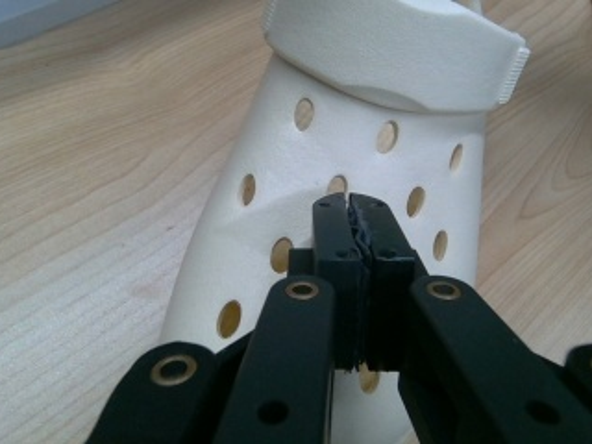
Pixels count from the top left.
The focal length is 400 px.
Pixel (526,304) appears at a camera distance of 0.188 meters.
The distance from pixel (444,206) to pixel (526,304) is 0.096 meters.
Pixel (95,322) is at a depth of 0.155 meters.
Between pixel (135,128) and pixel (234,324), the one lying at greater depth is pixel (135,128).
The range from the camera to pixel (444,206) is 0.129 meters.
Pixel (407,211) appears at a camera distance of 0.128 meters.
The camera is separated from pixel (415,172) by 0.124 meters.
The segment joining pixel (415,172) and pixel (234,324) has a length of 0.074 meters.
